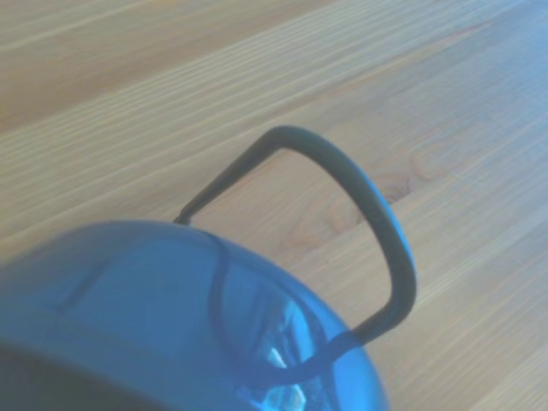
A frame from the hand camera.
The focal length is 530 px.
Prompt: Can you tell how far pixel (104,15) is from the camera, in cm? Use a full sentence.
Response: Pixel (104,15) lies at roughly 24.4 cm from the camera.

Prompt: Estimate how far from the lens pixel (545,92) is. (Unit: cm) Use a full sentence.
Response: The estimated depth of pixel (545,92) from the camera is 29.5 cm.

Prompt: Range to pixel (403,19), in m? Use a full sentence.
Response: Measured from the camera, pixel (403,19) is 0.286 m away.

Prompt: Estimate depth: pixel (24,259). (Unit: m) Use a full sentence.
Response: From where the picture was taken, pixel (24,259) is about 0.207 m away.

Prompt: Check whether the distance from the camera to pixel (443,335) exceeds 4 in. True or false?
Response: true

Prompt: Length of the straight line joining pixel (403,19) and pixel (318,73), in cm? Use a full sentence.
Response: The distance separating pixel (403,19) and pixel (318,73) is roughly 6.3 cm.

